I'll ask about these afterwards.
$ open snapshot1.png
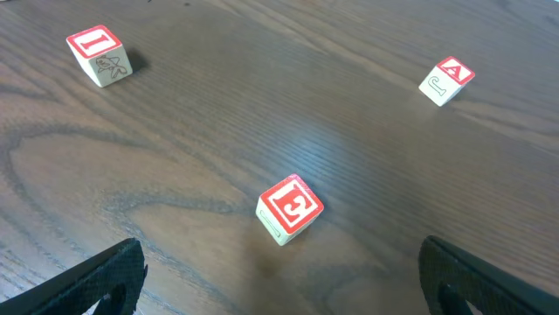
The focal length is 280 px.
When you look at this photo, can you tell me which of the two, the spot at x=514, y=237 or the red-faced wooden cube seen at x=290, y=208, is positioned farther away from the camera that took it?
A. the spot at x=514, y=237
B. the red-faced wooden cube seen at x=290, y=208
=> A
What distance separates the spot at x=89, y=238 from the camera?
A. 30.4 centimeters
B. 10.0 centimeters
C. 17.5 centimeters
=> C
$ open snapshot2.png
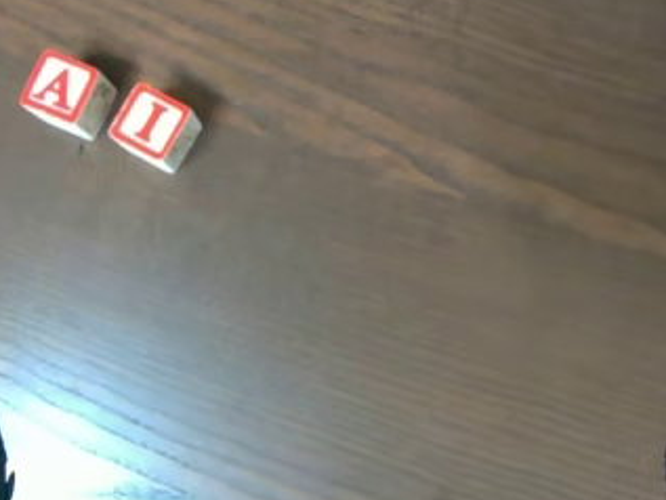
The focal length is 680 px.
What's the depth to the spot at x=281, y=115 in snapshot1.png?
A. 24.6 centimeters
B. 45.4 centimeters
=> A
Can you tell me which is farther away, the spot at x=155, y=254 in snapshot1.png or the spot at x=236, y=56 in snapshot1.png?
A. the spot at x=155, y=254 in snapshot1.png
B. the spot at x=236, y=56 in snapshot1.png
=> B
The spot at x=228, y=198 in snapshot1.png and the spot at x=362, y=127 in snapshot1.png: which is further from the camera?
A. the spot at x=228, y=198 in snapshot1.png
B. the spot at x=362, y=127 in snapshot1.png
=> B
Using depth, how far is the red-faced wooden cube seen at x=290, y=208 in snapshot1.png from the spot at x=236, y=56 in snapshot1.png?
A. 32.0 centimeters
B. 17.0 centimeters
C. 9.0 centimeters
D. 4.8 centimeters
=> B
